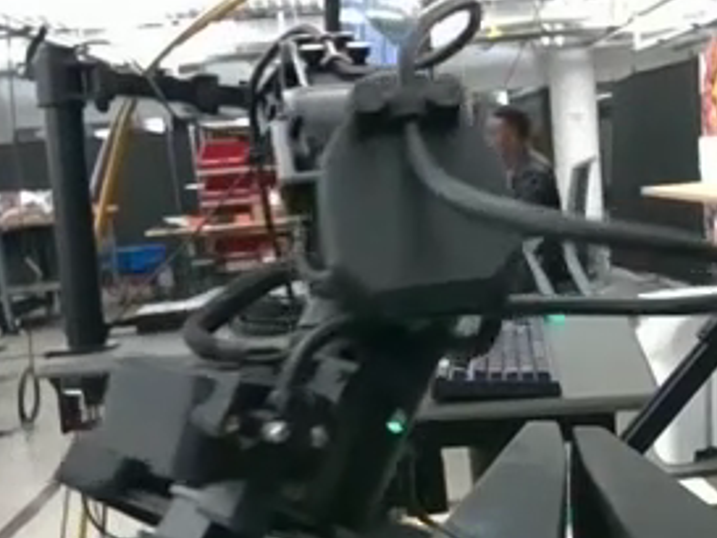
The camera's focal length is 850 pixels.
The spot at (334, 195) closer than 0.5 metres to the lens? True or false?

true

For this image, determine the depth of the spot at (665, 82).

about 4.404 metres

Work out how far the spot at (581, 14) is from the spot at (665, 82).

about 0.660 metres

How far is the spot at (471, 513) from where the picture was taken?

about 0.077 metres

